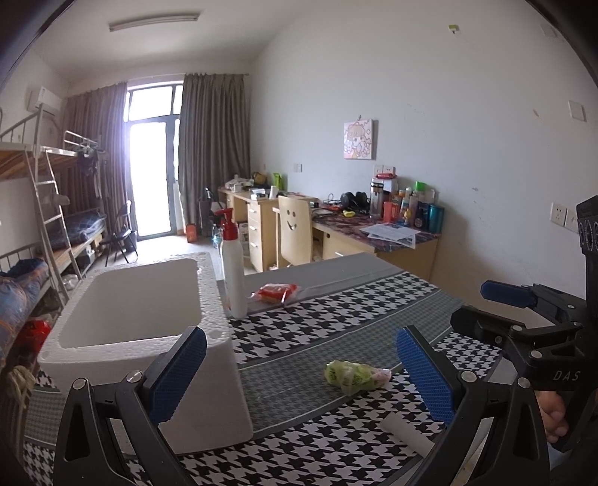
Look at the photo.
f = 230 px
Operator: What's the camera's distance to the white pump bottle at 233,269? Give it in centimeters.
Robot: About 36.6 centimeters.
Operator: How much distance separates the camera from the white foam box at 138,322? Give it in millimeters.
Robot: Close to 236 millimeters.
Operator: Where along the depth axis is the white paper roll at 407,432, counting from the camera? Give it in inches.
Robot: It's about 7.4 inches away.
